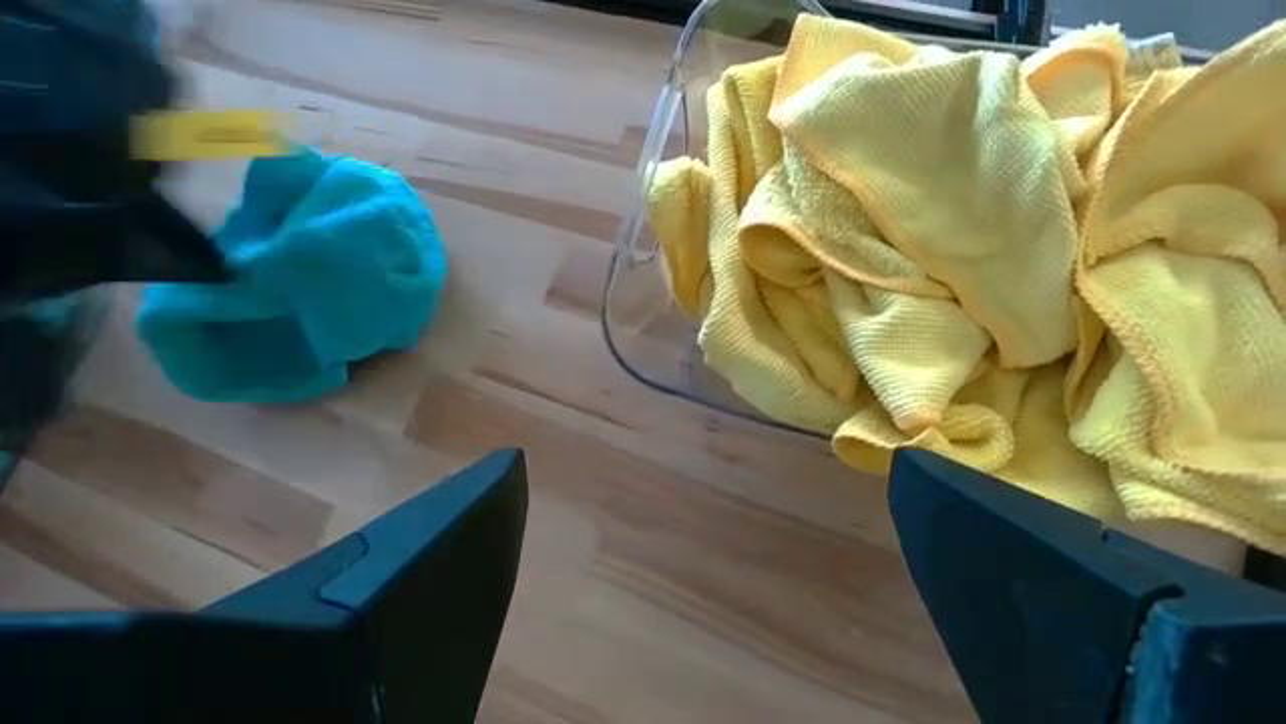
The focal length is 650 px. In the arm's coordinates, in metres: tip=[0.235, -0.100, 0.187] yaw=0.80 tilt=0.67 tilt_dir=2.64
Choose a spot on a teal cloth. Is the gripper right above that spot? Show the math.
Teal cloth: pixel (328, 242)
Going straight down, the gripper lands at: (767, 526)
Offset right in the picture ≈ -0.186 m
Offset up in the picture ≈ 0.122 m
Picture right, in the arm's axes = (cos(yaw), sin(yaw)) = (cos(0.80), sin(0.80)) = (0.697, 0.717)
Picture up, in the arm's axes = (-sin(yaw), cos(yaw)) = (-0.717, 0.697)
Move = offset right * picture right + offset up * picture up = -0.186 * (0.697, 0.717) + 0.122 * (-0.717, 0.697) = (-0.217, -0.048) m
New position = tip + move = (0.235, -0.100) + (-0.217, -0.048) = (0.018, -0.148) m
Distance to move = sqrt((-0.217)^2 + (-0.048)^2) = 0.222 m
Lined up (within 0.02 m)? 0.222 >= 0.02, so no
